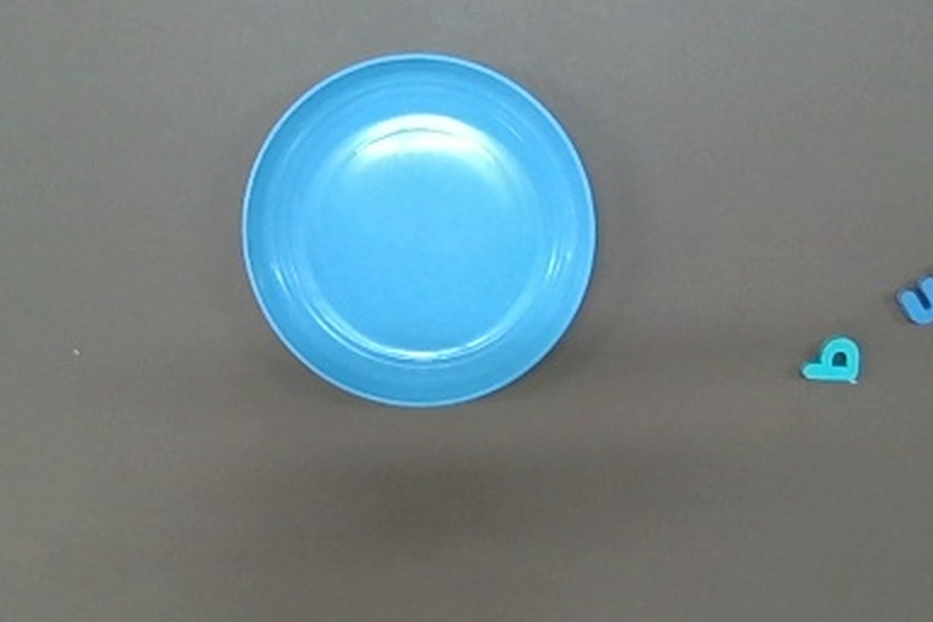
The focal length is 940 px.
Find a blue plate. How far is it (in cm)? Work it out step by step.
Pixel: (415, 210)
Edges: (294, 106), (544, 356)
Span in the image = √((544 − 294)² + (356 − 106)²) = 354 px
True span ≈ 19.8 cm
Depth = focal length × true span / span in the image = 940 × 19.8 / 354 = 52.6 cm
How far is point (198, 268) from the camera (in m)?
0.55
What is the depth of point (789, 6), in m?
0.52
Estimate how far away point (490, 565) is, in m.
0.58
